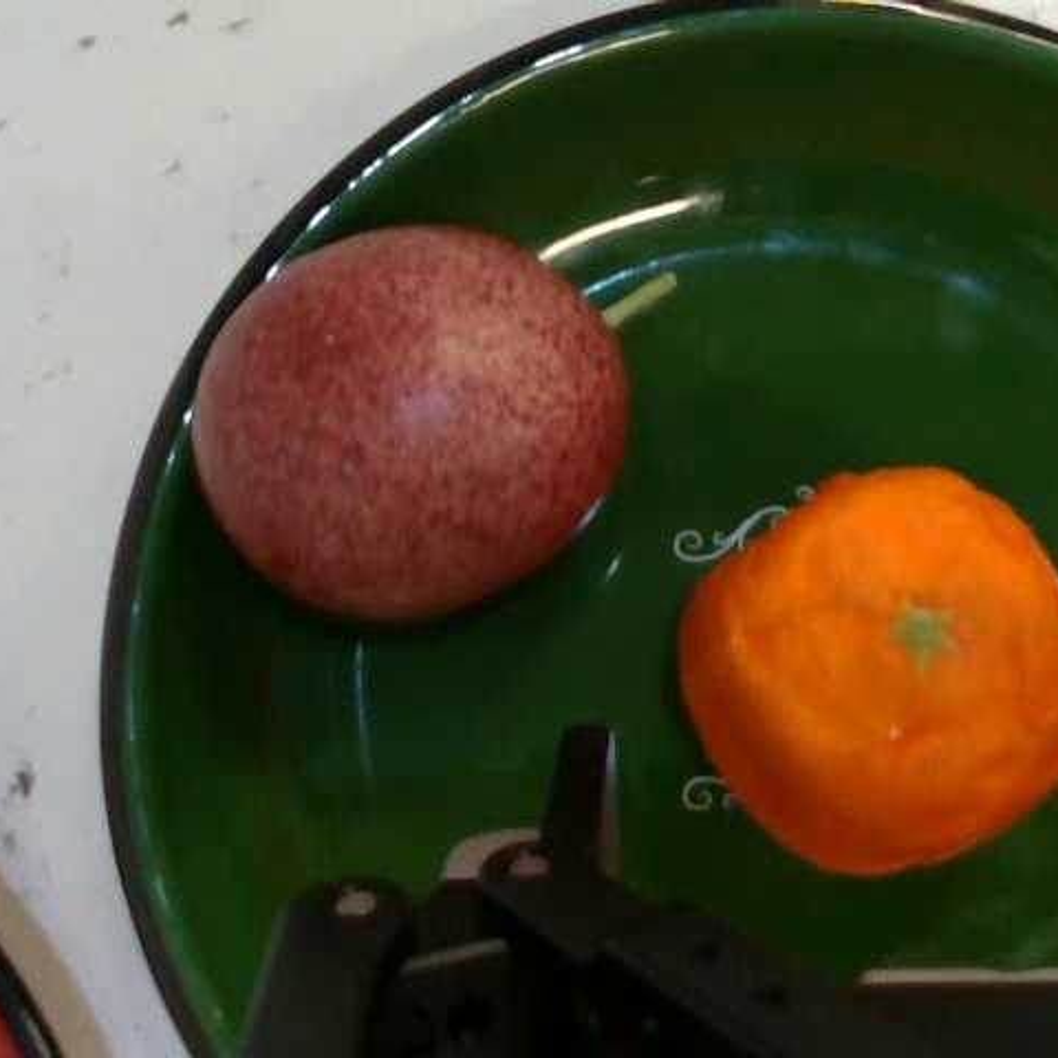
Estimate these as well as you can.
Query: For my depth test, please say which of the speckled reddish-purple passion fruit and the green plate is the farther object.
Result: The green plate
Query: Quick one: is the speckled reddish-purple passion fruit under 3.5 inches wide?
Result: Yes
